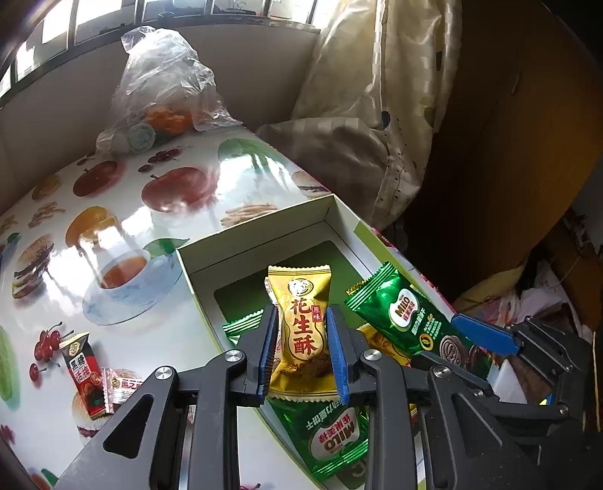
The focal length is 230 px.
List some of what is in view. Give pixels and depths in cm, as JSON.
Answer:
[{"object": "curtain", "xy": [377, 113], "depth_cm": 45.2}, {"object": "worktop", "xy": [124, 211], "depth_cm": 20.3}, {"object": "gold peanut candy", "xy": [303, 331], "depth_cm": 11.5}, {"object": "plastic bag", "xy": [162, 86], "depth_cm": 21.3}, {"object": "open box", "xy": [264, 230], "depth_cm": 19.2}]

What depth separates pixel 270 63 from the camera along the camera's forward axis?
41.3 centimetres

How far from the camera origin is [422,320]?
0.134 meters

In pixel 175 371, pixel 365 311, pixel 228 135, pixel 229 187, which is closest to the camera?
pixel 175 371

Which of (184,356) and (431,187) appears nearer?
(184,356)

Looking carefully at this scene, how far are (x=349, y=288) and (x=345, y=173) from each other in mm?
380

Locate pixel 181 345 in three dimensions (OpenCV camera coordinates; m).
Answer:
(-0.086, 0.067, 0.143)

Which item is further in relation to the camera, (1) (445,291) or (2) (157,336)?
(1) (445,291)

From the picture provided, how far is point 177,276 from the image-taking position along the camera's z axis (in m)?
0.175

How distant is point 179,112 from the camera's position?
0.868 feet

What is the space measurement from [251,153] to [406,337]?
29.1 cm

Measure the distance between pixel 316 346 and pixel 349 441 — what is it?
7.6 centimetres

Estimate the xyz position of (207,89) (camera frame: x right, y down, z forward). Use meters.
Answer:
(-0.125, -0.223, 0.238)

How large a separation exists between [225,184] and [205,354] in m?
0.190

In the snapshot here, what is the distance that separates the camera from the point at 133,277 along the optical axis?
0.164 metres

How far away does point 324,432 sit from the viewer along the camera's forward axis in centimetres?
11.0

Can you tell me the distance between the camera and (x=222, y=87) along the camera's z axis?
39.3 cm

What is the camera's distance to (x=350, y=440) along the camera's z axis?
0.109 metres
